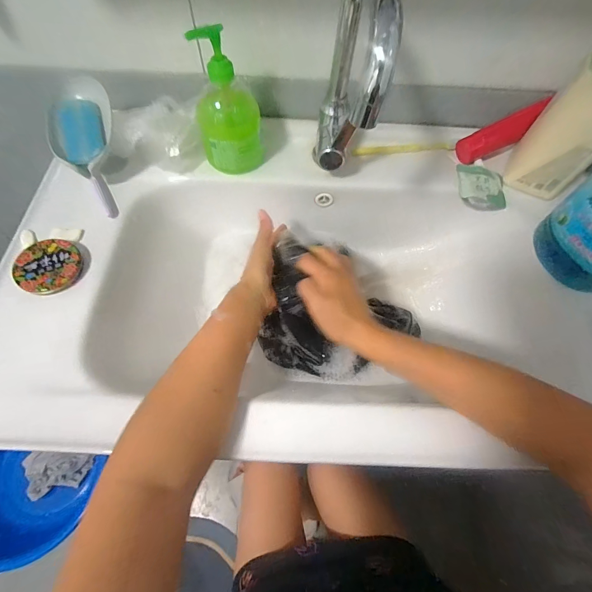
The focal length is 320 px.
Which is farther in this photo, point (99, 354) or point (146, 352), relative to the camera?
point (146, 352)

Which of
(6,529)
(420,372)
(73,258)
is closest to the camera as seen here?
(420,372)

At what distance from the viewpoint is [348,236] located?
546 millimetres

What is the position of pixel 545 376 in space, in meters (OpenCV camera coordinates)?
(0.317, 0.102, 0.407)

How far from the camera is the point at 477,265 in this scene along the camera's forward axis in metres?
0.479

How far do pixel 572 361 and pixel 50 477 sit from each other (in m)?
0.986

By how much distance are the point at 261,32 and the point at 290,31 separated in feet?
0.135

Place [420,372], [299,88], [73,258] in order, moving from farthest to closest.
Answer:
[299,88] > [73,258] > [420,372]

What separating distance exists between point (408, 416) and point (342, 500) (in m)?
0.329

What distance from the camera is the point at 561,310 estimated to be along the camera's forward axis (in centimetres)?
41.1

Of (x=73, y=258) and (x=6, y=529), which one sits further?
(x=6, y=529)

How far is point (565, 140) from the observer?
0.396m

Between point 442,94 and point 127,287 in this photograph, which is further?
point 442,94

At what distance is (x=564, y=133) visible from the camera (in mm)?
393

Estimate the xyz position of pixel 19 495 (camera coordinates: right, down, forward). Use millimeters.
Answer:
(-627, 453, 728)

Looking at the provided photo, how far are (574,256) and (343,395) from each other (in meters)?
0.318

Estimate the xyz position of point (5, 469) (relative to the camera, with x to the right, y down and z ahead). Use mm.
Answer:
(-655, 391, 722)

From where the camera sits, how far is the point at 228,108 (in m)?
0.408

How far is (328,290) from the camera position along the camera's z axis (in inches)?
14.20

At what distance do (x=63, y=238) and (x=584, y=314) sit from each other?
0.664 m

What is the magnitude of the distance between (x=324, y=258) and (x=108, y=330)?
26.7cm

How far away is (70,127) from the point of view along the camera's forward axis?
1.334 ft

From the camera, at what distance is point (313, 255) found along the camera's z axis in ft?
1.288
